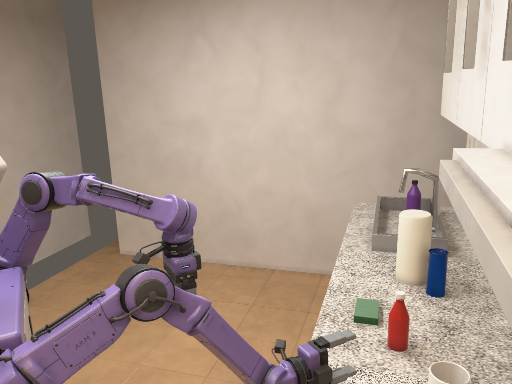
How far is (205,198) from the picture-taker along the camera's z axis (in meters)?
4.086

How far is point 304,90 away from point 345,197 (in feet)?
3.191

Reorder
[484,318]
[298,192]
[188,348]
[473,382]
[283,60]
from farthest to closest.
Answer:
[298,192] → [283,60] → [188,348] → [484,318] → [473,382]

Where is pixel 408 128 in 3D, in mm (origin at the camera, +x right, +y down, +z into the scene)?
(1211, -504, 3397)

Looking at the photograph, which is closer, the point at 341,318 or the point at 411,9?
the point at 341,318

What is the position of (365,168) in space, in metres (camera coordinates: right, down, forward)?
(0.914, -0.196, 3.571)

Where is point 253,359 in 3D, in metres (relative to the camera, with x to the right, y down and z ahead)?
(-0.005, 0.330, 0.843)

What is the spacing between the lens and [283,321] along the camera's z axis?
3147 millimetres

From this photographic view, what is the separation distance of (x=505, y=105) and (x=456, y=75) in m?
1.012

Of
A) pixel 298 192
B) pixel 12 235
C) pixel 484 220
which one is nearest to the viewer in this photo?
pixel 484 220

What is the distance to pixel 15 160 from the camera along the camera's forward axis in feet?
13.404

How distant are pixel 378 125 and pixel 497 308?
85.76 inches

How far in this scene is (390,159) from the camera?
349.4 cm

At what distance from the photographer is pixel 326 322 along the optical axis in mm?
1447

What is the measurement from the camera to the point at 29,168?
4.249 meters

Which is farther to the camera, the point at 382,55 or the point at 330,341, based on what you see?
the point at 382,55

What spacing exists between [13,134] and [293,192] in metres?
2.699

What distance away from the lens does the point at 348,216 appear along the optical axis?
12.176 ft

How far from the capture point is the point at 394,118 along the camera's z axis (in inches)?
134.27

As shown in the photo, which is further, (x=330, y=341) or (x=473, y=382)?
(x=473, y=382)

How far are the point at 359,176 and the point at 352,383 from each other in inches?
102.72

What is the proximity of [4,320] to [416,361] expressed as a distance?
1056 millimetres

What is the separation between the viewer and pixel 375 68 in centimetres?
336.5
